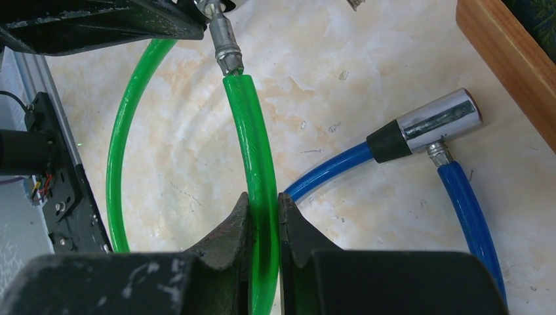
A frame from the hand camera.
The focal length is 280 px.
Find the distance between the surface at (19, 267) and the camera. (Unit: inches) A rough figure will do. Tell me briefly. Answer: Estimated at 18 inches.
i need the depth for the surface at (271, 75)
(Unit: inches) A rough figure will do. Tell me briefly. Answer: Roughly 9 inches.
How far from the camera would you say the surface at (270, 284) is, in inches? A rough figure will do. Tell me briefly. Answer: Approximately 5 inches.
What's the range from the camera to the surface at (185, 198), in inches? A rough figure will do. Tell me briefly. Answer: 11 inches or so.
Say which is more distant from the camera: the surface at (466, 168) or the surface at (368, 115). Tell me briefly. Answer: The surface at (368, 115), by depth.
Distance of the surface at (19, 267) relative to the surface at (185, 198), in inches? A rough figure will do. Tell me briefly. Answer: Somewhere around 16 inches.
